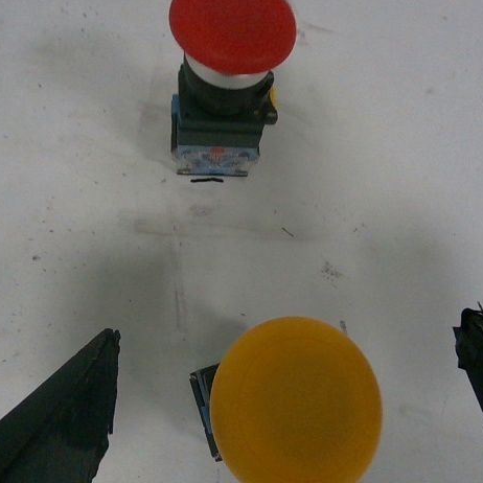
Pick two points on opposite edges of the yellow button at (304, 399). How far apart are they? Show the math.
Physical span: about 3.7 cm
Edge pixels: (210, 399), (381, 399)
Span in pixels = 381 - 210 = 171 px
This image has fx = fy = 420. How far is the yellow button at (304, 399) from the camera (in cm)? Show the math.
Distance = focal length * physical span / span in pixels = 420 * 3.7 / 171 = 9.1 cm
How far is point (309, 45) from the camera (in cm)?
22.0
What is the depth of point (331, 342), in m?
0.093
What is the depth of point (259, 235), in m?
0.180
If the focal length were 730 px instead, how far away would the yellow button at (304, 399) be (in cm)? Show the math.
Distance = focal length * physical span / span in pixels = 730 * 3.7 / 171 = 15.8 cm
